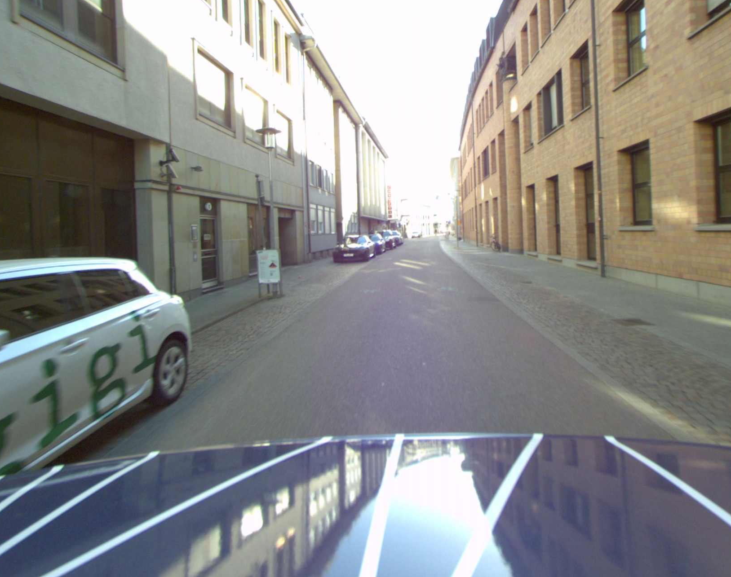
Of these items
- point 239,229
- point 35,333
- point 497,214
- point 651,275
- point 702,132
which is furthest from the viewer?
point 497,214

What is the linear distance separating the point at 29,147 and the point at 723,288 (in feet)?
40.2

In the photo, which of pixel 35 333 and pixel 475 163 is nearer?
pixel 35 333

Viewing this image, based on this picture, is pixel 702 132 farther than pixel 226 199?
No

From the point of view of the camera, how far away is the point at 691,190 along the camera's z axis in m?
7.29

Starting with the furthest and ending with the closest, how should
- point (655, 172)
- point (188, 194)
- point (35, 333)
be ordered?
point (188, 194) → point (655, 172) → point (35, 333)

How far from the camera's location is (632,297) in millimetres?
8968

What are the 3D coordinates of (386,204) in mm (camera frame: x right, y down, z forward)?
(3213, -12165, 57710)

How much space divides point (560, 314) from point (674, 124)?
4.62 metres

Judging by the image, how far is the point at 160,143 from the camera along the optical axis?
9710 millimetres

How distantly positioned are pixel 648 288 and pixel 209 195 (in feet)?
39.0

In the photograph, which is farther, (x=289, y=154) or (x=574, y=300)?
(x=289, y=154)

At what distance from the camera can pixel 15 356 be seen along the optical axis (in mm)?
3229

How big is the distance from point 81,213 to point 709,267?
12.0 metres

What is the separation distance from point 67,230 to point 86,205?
0.69m

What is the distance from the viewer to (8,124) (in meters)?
6.79

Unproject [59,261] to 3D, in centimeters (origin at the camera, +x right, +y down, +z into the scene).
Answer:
(-553, -56, 800)

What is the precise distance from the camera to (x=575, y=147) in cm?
1253

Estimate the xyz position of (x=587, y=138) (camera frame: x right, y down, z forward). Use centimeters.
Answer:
(690, -459, 1154)

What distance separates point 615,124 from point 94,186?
12.4 meters

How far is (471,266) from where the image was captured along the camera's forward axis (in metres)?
17.5

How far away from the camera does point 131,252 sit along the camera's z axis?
985cm

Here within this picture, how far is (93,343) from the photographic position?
3.40 metres
